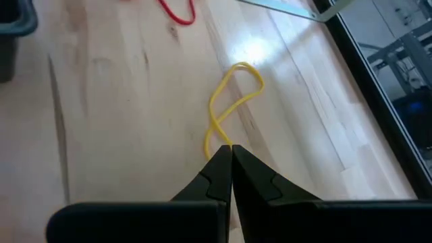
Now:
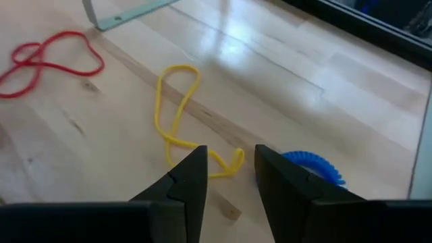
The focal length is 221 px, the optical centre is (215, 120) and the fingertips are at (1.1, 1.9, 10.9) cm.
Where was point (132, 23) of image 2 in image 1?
[232, 3]
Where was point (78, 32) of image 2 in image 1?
out of view
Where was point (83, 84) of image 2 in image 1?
[169, 25]
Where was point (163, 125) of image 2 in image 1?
[214, 110]
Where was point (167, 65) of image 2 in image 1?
[241, 60]
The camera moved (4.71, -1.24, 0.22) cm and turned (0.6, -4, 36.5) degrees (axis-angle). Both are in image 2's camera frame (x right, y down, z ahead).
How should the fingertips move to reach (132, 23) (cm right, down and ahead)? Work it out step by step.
Same point in image 1: (232, 3)
Lens distortion: small
With the camera's turn undone = (232, 3) rotated by (-0.6, 4, -36.5) degrees = (175, 14)
Disparity in x = 175 - 132 = 43 px
Pixels from centre = 175 - 215 = -40 px
Depth = (focal length * move right - pixels from centre * move ahead) / disparity = (221 * 4.71 - (-40) * 0.22) / 43 = (1040.91 - (-8.8)) / 43 = 1049.71 / 43 = 24.4 cm
Right of the camera = (x - centre x) * depth / focal length = (132 - 215) * 24.4 / 221 = -9.2 cm
Down from the camera = (y - centre y) * depth / focal length = (23 - 120) * 24.4 / 221 = -10.7 cm
Offset = (right, down, depth) - fingertips = (-9.2, -10.7, 24.4) - (1.1, 1.9, 10.9) = (-10.3, -12.6, 13.5) cm
Between the fingers? no
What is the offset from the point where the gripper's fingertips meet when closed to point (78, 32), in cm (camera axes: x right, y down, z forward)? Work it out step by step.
Same point in image 1: out of view, so can't triangulate
Depth by eye ~ 22.2 cm
Right of the camera ~ -13.9 cm
Down from the camera ~ -9.0 cm
Offset = (right, down, depth) - fingertips = (-13.9, -9.0, 22.2) - (1.1, 1.9, 10.9) = (-15.0, -10.9, 11.3) cm
Between the fingers? no
